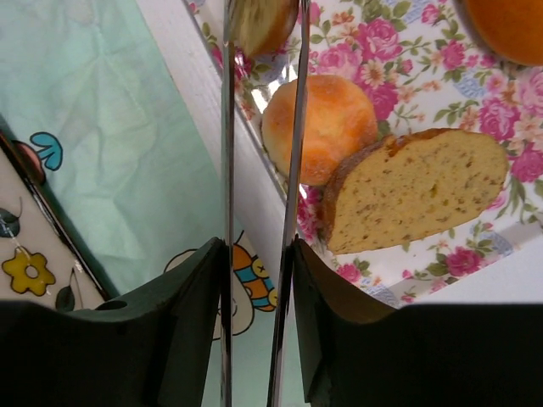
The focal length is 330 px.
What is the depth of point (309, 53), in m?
0.210
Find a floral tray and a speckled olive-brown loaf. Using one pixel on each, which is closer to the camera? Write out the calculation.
Floral tray: at (416, 55), depth ≈ 21.4 cm
Speckled olive-brown loaf: at (405, 190), depth ≈ 18.4 cm
Compare the depths: 18.4 < 21.4
Answer: speckled olive-brown loaf
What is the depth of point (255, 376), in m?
0.246
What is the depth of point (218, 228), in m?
0.227
